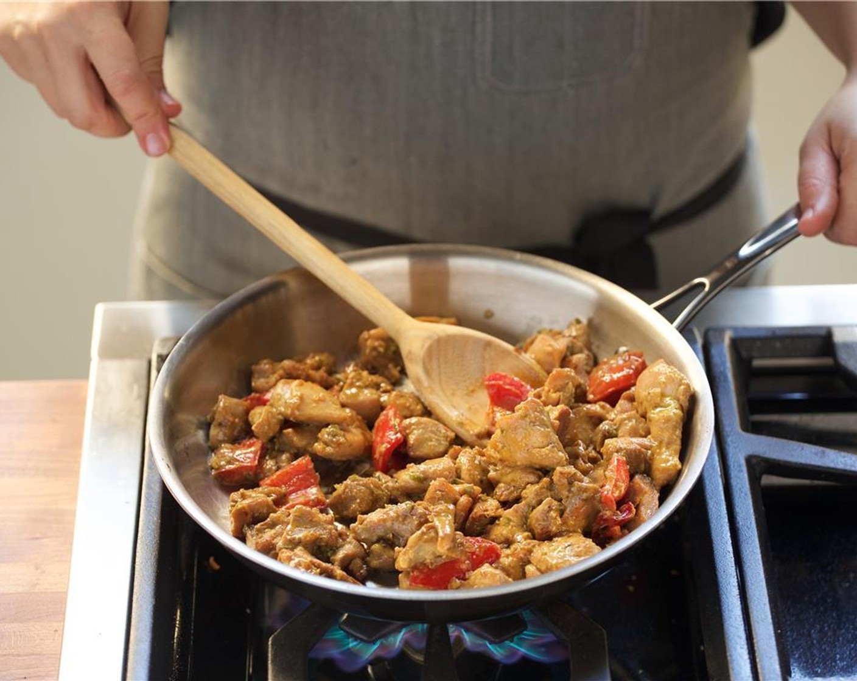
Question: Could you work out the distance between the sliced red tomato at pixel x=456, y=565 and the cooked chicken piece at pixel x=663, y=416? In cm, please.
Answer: ~13.5 cm

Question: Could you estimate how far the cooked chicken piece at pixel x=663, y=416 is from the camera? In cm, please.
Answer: Approximately 80.9 cm.

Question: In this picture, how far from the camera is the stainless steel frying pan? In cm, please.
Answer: That's 92.6 cm.

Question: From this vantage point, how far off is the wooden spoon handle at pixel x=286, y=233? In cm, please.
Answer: It's about 88.4 cm away.

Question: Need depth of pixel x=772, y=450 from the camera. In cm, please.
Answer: It's 82.7 cm away.

